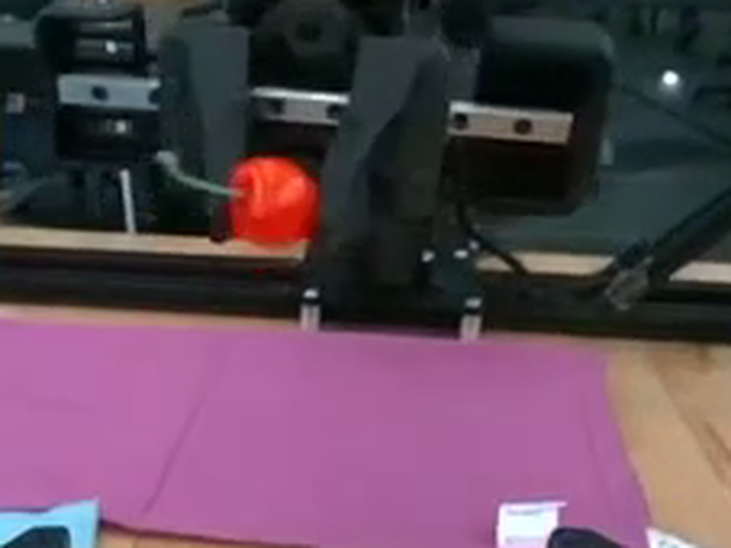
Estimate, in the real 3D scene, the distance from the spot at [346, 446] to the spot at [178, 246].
13.5 in
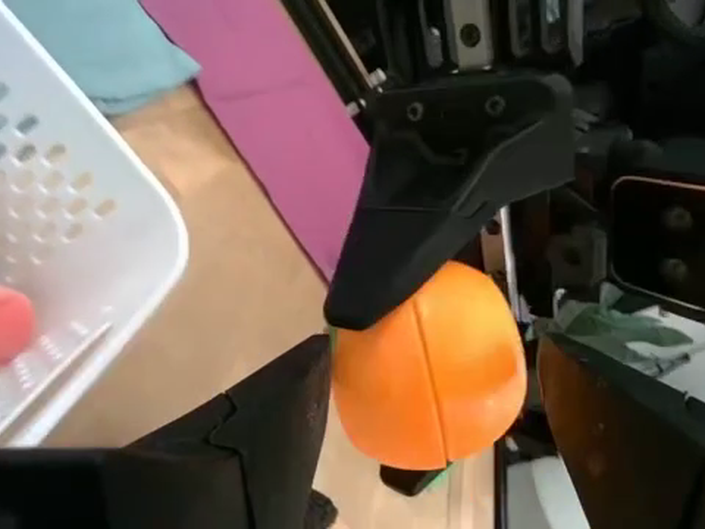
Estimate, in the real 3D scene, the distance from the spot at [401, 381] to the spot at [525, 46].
3.9 in
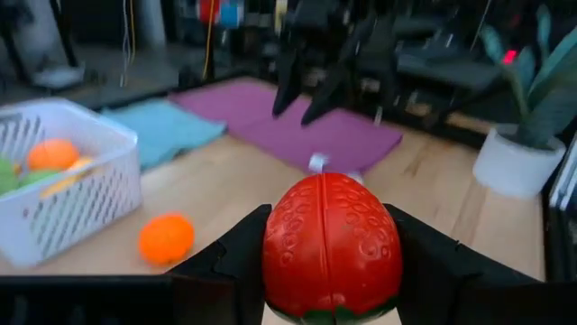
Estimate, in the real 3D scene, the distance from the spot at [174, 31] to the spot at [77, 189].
214.5 in
